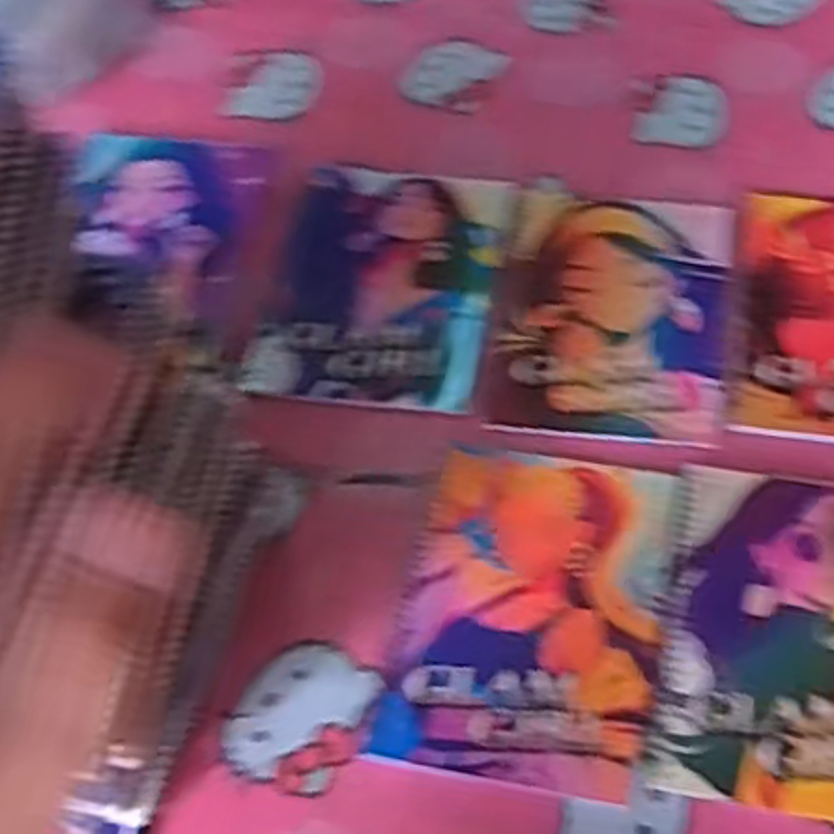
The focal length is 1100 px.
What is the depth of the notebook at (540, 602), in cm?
63.0
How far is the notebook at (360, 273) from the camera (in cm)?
75.7
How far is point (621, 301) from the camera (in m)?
0.74
